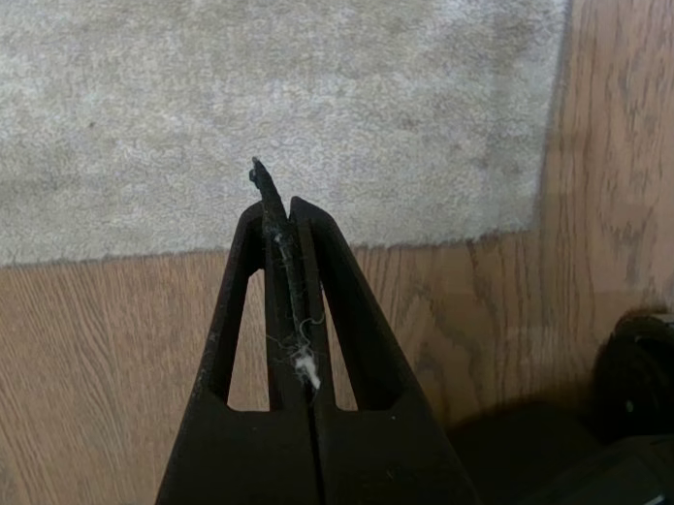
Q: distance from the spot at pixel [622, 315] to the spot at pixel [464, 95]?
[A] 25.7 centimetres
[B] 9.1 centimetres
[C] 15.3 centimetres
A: [A] 25.7 centimetres
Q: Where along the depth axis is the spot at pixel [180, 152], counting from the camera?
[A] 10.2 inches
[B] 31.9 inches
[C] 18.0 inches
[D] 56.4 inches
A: [C] 18.0 inches
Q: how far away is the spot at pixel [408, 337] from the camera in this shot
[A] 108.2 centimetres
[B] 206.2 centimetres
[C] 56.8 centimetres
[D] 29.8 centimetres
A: [C] 56.8 centimetres
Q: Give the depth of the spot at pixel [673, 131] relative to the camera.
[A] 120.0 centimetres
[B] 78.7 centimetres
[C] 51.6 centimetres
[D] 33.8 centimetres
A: [C] 51.6 centimetres
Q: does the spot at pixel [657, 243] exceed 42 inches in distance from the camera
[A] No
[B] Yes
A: [A] No
